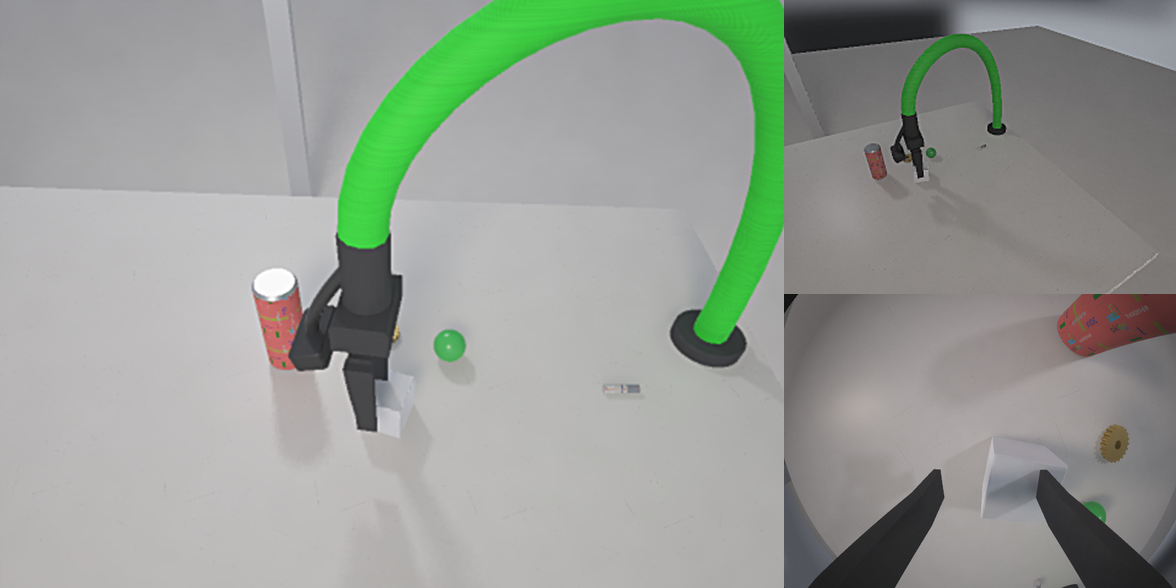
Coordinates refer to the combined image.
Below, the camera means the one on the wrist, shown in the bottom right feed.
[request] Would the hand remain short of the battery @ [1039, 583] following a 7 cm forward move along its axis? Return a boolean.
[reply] False
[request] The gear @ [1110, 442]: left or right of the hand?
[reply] Right.
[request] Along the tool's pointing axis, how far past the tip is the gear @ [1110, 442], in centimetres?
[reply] 4.6 cm.
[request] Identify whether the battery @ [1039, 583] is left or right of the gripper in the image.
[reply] Right.
